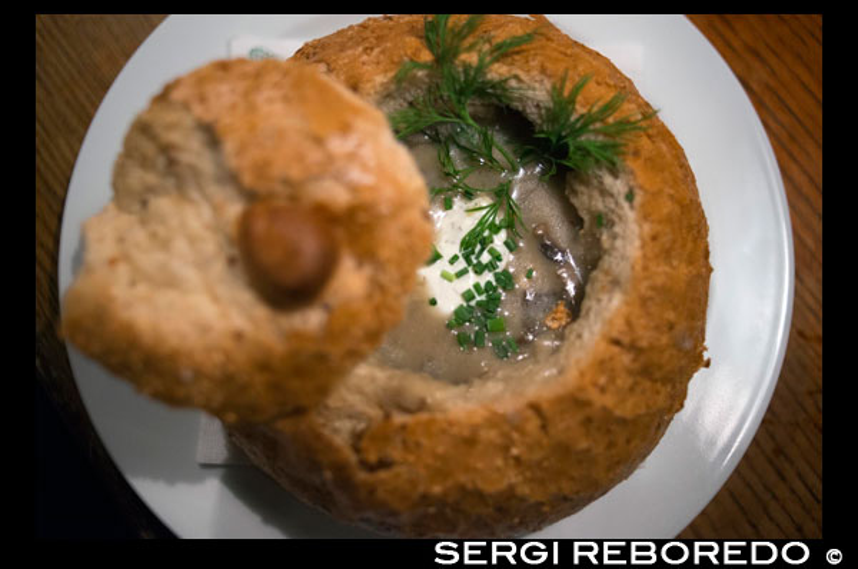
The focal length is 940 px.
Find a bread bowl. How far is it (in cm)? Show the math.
Position in the image: (522, 406)
Edge pixels: (363, 522), (659, 123)
Size in the image = sqrt((659 - 363)**2 + (522 - 123)**2) = 497 px
Actual size ~ 14.5 cm
Depth = focal length * actual size / size in the image = 940 * 14.5 / 497 = 27.4 cm
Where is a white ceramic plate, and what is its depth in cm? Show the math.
Position in the image: (728, 323)
Edge pixels: (70, 352), (791, 255)
Size in the image = sqrt((791 - 70)**2 + (352 - 255)**2) = 727 px
Actual size ~ 26.8 cm
Depth = focal length * actual size / size in the image = 940 * 26.8 / 727 = 34.7 cm
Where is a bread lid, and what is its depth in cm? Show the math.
Position in the image: (250, 240)
Edge pixels: (133, 381), (365, 103)
Size in the image = sqrt((365 - 133)**2 + (381 - 103)**2) = 362 px
Actual size ~ 9.0 cm
Depth = focal length * actual size / size in the image = 940 * 9.0 / 362 = 23.4 cm
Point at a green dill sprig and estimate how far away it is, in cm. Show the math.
Position in the image: (456, 82)
Edge pixels: (439, 125), (481, 16)
Size in the image = sqrt((481 - 439)**2 + (125 - 16)**2) = 117 px
Actual size ~ 3.6 cm
Depth = focal length * actual size / size in the image = 940 * 3.6 / 117 = 28.9 cm
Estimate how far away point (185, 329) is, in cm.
23.1
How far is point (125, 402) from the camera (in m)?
0.334
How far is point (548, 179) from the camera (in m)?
0.309
